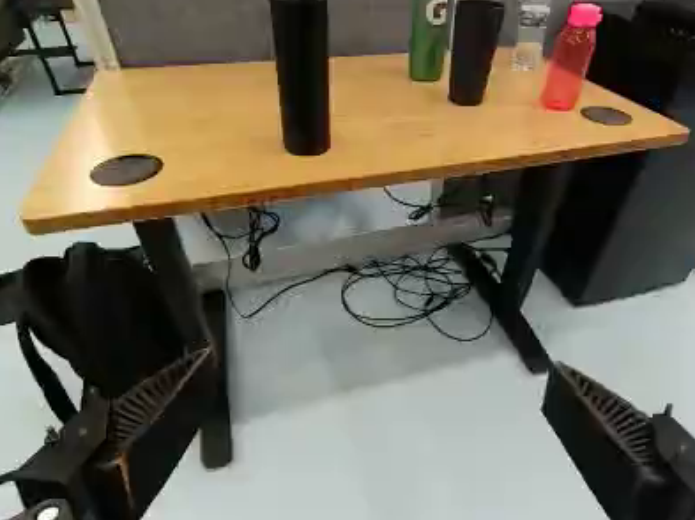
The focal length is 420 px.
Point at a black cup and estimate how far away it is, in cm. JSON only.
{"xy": [476, 55], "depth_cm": 76.2}
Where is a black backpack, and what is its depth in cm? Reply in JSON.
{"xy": [99, 315], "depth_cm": 88.2}
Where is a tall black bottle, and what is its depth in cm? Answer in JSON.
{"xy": [305, 76], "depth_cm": 56.9}
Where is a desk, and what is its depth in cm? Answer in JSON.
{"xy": [211, 160], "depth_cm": 63.0}
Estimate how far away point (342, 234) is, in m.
1.457
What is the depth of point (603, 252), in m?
1.240
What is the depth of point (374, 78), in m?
0.938
